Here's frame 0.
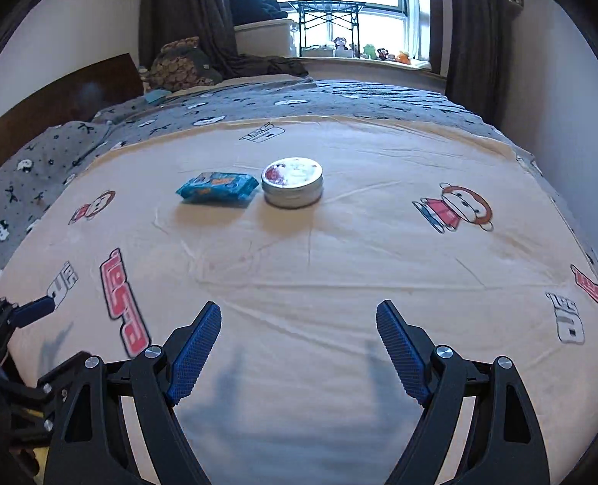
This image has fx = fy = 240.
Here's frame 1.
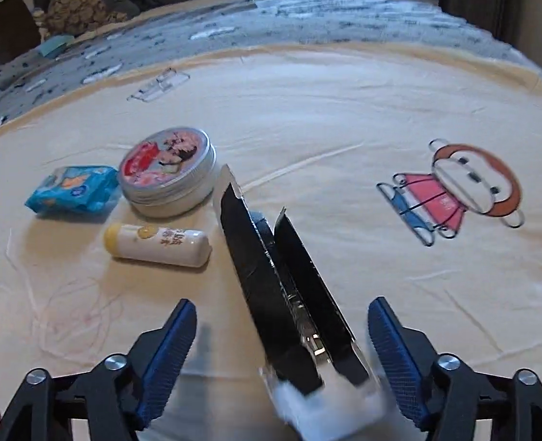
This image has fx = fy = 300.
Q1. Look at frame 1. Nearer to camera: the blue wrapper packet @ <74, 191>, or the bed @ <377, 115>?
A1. the blue wrapper packet

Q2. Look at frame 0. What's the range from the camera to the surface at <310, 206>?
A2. 25.1 centimeters

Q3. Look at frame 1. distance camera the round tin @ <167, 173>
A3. 17.3 centimeters

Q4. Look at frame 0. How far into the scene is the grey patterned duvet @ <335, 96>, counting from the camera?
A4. 61.7 centimeters

